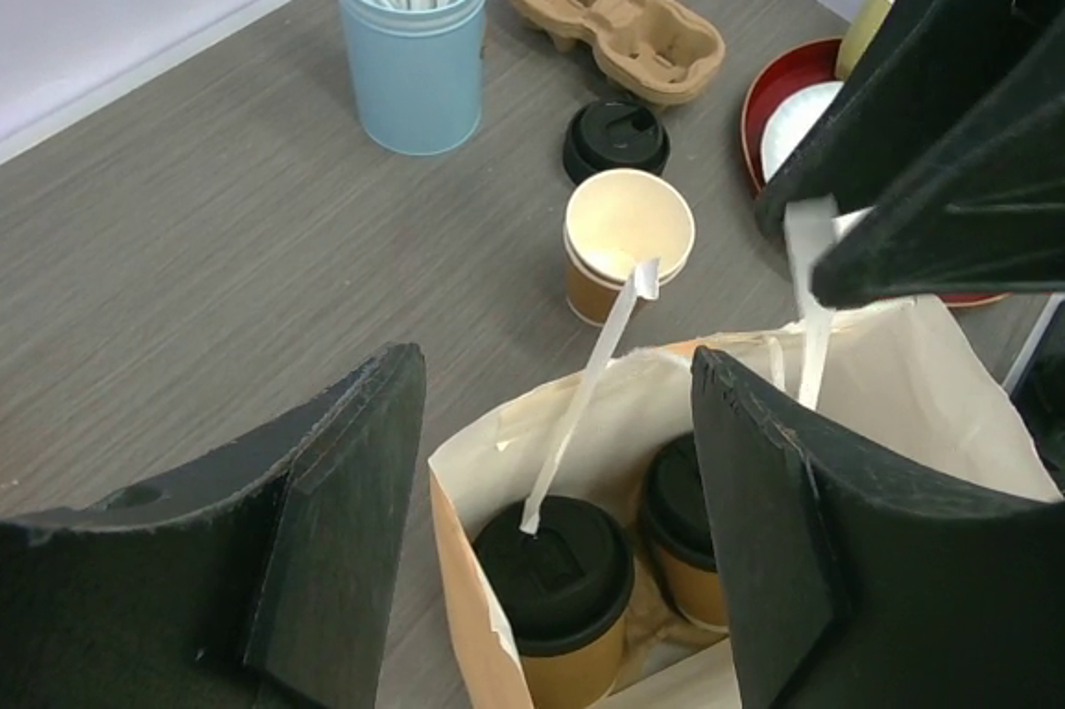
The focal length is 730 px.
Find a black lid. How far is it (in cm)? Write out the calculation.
Pixel: (563, 580)
Endpoints: (541, 523), (592, 639)
Size in pixels = sqrt((592 - 541)^2 + (639 - 523)^2) = 127 px
Actual size: about 6.1 cm
Depth = focal length * actual size / size in pixels = 730 * 6.1 / 127 = 35.1 cm
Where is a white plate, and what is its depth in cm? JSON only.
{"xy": [777, 137], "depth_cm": 63.0}
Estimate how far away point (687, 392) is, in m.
0.34
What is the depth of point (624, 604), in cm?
35.6
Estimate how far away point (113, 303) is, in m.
0.52
